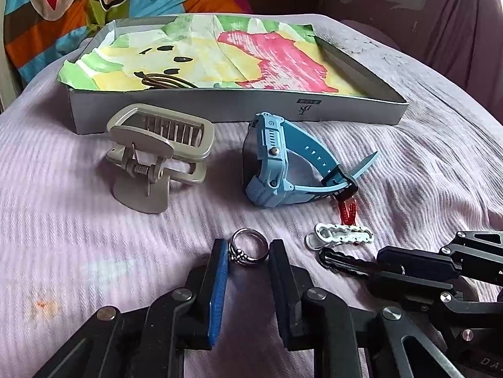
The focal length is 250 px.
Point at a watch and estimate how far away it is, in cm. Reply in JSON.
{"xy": [271, 140], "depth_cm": 13.6}
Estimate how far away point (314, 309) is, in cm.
7.3
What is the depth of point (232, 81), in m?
0.24
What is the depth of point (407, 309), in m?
0.11
